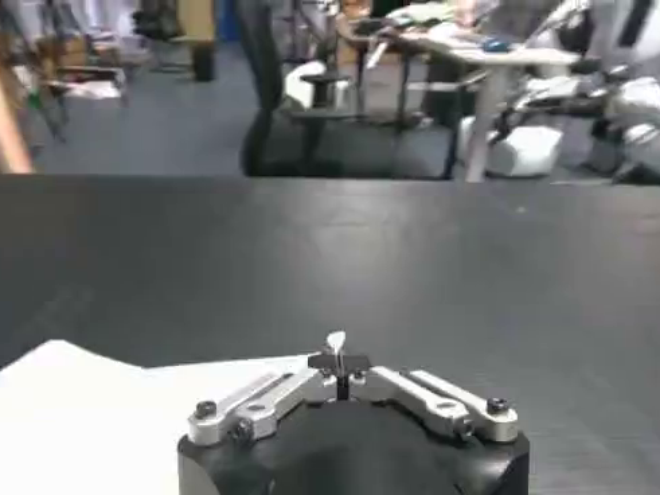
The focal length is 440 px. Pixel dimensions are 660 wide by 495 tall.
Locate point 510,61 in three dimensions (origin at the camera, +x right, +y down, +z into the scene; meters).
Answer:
(0.531, -0.549, 1.306)

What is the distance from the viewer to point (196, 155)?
110.54 inches

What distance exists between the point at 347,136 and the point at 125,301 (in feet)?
4.380

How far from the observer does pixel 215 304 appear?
278mm

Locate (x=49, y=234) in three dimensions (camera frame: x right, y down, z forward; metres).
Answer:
(-0.227, -0.010, 0.344)

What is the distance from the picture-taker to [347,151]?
58.52 inches

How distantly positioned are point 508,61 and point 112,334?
137.9 centimetres

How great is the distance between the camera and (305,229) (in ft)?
1.205

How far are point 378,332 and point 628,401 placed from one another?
0.432ft

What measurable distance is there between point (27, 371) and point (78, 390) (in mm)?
35

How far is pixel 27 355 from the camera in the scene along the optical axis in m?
0.233

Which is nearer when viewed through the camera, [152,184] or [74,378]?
[74,378]

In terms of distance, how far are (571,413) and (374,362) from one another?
0.100m

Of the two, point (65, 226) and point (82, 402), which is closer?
point (82, 402)

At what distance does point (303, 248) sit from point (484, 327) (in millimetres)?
144

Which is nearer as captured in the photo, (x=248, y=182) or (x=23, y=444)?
(x=23, y=444)

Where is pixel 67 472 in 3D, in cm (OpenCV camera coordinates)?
(-11.1, 9.5, 17.8)

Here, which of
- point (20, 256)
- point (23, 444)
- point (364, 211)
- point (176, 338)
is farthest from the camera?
point (364, 211)

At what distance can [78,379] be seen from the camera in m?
0.221

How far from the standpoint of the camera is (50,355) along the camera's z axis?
0.767 ft

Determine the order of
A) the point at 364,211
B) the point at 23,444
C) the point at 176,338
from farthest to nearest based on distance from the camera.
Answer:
the point at 364,211, the point at 176,338, the point at 23,444

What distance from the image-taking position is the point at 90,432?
0.639ft

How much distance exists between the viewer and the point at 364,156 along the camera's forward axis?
1.501 metres
